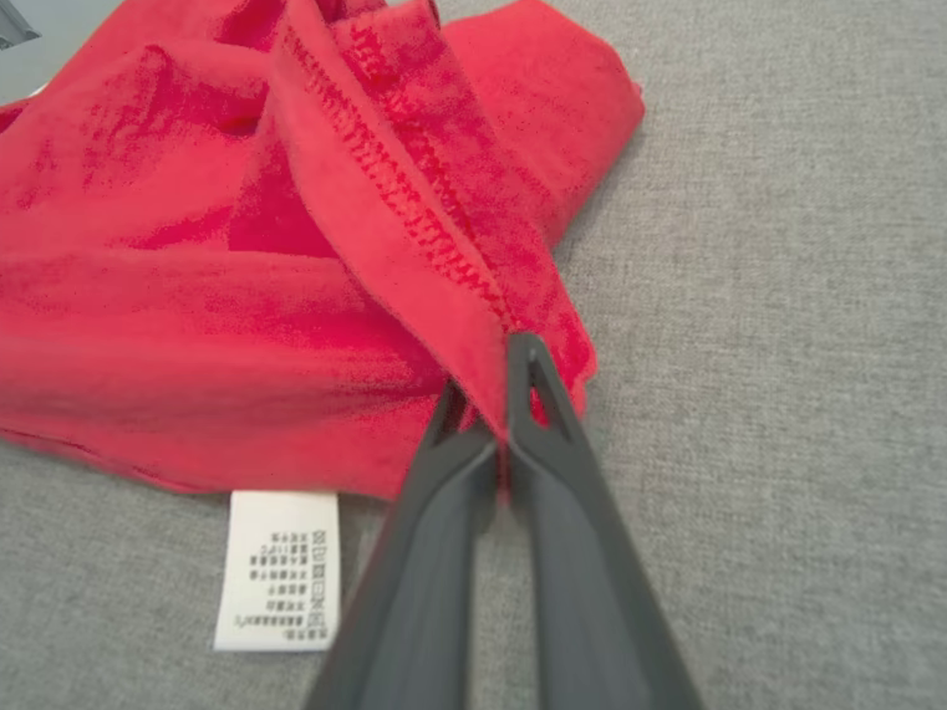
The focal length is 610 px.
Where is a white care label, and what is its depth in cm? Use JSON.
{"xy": [284, 545], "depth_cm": 13.4}
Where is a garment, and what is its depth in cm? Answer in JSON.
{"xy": [178, 271], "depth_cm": 16.3}
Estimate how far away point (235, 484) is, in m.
0.144
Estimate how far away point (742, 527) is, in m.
0.118
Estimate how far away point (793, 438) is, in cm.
12.5
